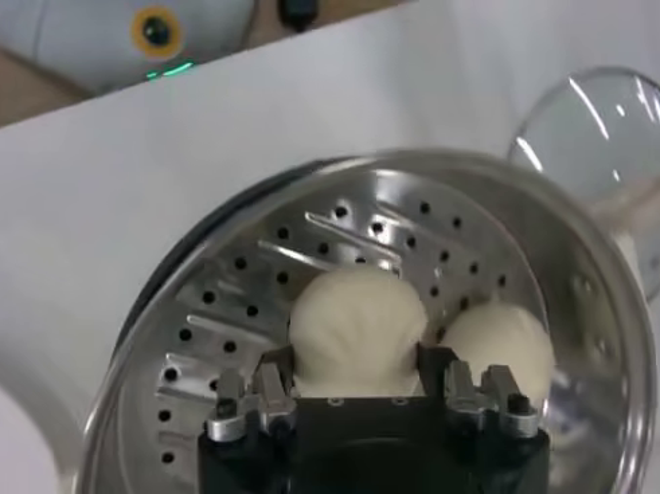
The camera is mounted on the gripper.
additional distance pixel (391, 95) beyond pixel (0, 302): 76 millimetres
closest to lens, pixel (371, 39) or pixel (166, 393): pixel (166, 393)
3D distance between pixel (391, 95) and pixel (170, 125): 197 millimetres
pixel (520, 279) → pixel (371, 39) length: 251 millimetres
